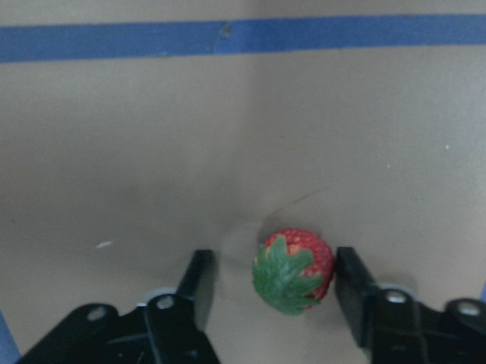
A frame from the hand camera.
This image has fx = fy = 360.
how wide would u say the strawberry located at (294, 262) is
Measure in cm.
approx. 2.8 cm

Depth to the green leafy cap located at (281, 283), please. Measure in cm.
approx. 12.6 cm

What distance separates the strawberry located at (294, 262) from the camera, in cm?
approx. 12.6 cm

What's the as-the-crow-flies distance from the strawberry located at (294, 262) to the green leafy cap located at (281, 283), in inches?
approx. 0.4 in

